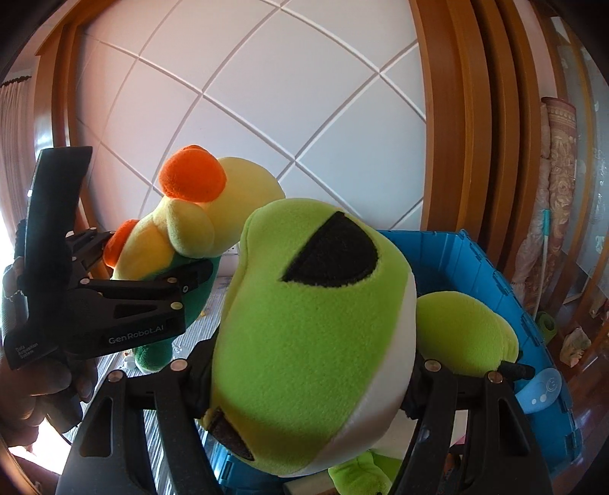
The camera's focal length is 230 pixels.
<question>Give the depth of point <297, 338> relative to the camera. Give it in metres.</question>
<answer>0.065 metres</answer>
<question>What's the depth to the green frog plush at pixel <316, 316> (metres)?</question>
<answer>0.067 metres</answer>
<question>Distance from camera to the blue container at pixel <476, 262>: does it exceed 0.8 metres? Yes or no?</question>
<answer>no</answer>
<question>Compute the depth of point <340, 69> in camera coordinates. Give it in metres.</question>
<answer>0.544 metres</answer>
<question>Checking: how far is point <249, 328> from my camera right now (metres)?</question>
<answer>0.071 metres</answer>
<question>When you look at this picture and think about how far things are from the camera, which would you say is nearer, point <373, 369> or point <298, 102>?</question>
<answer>point <373, 369></answer>
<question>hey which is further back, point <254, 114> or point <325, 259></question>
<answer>point <254, 114></answer>
